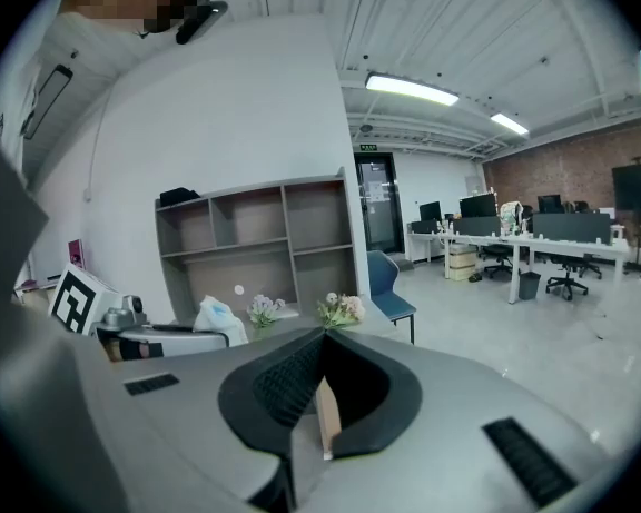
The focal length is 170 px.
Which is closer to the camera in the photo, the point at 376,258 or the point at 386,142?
the point at 376,258

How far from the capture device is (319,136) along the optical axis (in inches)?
27.83

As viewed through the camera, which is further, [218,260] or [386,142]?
[386,142]

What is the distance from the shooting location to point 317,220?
78.5 centimetres

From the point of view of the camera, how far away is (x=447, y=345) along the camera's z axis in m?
1.16

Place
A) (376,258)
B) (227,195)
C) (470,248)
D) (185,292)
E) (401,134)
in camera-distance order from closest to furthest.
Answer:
(227,195) < (185,292) < (376,258) < (470,248) < (401,134)

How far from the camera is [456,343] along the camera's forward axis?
1.15 m

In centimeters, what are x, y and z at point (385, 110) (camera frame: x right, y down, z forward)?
(105.5, -234.1, 203.6)

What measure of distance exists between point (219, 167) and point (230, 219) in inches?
10.60

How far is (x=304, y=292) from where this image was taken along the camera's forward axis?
2.716 feet

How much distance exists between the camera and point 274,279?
2.631ft

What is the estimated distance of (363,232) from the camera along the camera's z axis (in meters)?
0.80

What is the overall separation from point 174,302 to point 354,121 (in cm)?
307.7

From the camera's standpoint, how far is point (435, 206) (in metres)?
2.62

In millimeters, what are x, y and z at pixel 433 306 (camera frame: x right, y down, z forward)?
(1396, 640, 1817)

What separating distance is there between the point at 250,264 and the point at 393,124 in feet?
10.30

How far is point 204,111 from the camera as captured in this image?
0.62 m

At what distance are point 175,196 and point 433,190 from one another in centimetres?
466.3

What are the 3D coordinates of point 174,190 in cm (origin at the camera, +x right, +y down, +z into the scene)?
(-67.6, -29.1, 59.1)

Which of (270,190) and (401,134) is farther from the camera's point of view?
(401,134)

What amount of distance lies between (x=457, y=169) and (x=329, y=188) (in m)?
4.91

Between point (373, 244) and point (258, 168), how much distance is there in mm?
3329

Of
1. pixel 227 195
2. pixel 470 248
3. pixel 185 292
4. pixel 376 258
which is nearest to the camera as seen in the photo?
pixel 227 195
